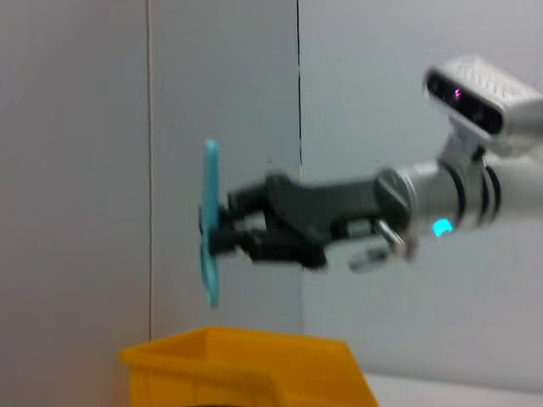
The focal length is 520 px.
<question>Please compare the spot at column 207, row 379 and the spot at column 338, row 280 and say which is nearer to the camera. Answer in a sentence.</question>
<answer>Of the spot at column 207, row 379 and the spot at column 338, row 280, the shallower in depth is the spot at column 207, row 379.</answer>
<question>Depth estimate for the spot at column 166, row 150, please. Answer in cm. Answer in a sentence.</question>
<answer>The spot at column 166, row 150 is at a depth of 61.9 centimeters.</answer>
<question>how much deeper in the frame is the spot at column 335, row 26 than the spot at column 193, row 236
Answer in cm. Answer in a sentence.</question>
<answer>Relative to the camera, the spot at column 335, row 26 is deeper than the spot at column 193, row 236 by 25.4 centimeters.</answer>
